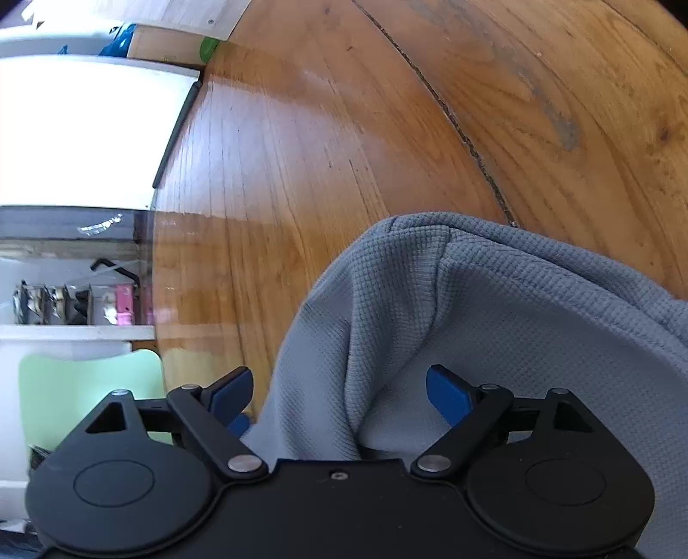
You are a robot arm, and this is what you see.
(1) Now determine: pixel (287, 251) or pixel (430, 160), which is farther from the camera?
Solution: pixel (287, 251)
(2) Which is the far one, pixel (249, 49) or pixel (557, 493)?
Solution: pixel (249, 49)
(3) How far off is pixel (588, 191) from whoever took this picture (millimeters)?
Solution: 103
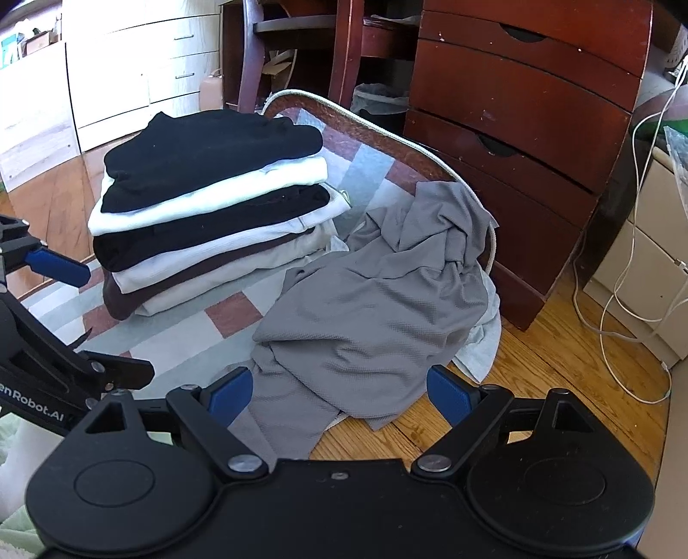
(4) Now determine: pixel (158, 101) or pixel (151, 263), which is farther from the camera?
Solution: pixel (158, 101)
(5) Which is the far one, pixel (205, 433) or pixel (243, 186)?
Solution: pixel (243, 186)
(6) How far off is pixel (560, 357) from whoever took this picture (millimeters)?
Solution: 453
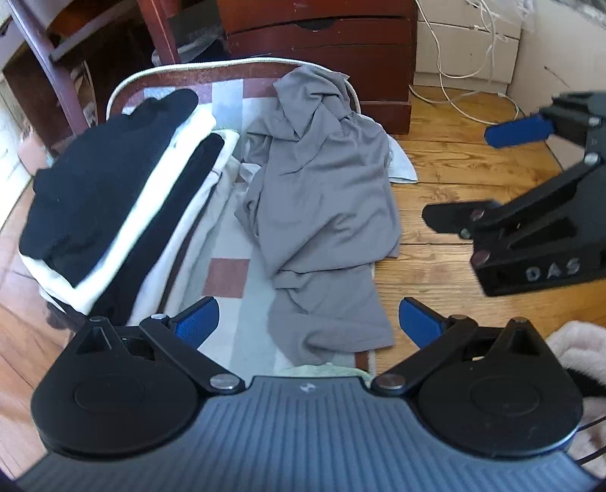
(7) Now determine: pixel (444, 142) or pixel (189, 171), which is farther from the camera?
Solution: pixel (444, 142)
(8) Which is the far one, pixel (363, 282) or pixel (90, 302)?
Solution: pixel (363, 282)
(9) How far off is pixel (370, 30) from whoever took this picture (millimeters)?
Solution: 394
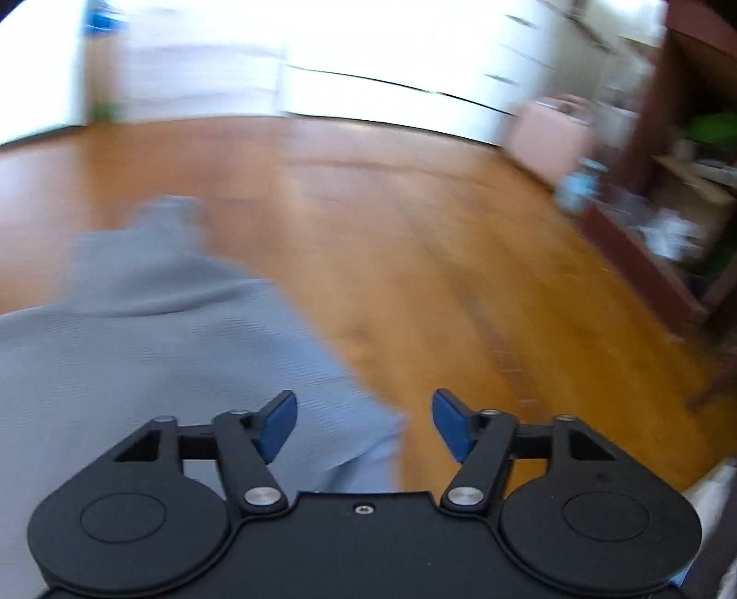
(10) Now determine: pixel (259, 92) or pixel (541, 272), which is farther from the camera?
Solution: pixel (259, 92)
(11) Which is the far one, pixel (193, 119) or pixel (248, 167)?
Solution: pixel (193, 119)
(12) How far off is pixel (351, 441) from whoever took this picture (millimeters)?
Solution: 220
